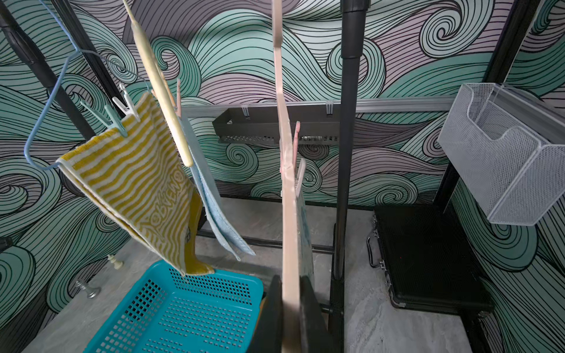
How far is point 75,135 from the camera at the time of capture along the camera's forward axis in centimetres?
69.6

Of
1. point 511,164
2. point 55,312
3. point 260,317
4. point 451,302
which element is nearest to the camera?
point 260,317

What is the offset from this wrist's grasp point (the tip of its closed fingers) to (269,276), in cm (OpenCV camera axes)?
(-5.6, 24.2, 51.5)

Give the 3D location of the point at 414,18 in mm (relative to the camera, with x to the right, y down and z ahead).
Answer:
(297, -342, 464)

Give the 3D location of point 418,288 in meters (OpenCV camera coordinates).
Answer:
(0.324, 0.265, 0.493)

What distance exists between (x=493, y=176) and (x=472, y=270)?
0.978ft

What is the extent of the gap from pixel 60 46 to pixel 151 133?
1.625ft

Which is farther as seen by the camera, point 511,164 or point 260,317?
point 511,164

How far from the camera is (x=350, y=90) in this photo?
267mm

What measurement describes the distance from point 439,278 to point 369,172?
13.81 inches

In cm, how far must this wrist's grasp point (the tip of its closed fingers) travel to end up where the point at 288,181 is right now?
5.0

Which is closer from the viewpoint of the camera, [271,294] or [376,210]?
[271,294]

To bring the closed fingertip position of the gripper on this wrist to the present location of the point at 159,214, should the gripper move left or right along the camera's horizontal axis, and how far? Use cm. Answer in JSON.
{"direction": "left", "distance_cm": 29.9}

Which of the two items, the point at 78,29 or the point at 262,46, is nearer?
the point at 262,46

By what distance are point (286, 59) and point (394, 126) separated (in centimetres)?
38.2

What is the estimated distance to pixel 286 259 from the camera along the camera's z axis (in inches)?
3.41

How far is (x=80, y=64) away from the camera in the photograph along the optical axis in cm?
67.8

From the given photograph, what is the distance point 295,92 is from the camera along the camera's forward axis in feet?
2.083

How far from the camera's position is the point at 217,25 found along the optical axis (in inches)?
22.83

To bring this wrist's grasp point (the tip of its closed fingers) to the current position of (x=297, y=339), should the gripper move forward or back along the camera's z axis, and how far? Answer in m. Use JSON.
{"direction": "back", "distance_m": 0.034}

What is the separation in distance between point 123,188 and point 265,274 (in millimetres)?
435

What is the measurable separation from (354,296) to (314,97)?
0.557 metres

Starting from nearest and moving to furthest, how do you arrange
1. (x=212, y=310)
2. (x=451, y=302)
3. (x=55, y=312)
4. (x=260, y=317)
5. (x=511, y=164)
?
(x=260, y=317), (x=511, y=164), (x=451, y=302), (x=212, y=310), (x=55, y=312)

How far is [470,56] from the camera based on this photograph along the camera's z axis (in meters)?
0.475

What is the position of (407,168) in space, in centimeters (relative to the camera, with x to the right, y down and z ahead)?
(41.3, -2.0, 68.5)

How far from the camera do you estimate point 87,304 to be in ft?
1.956

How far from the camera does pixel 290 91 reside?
0.637m
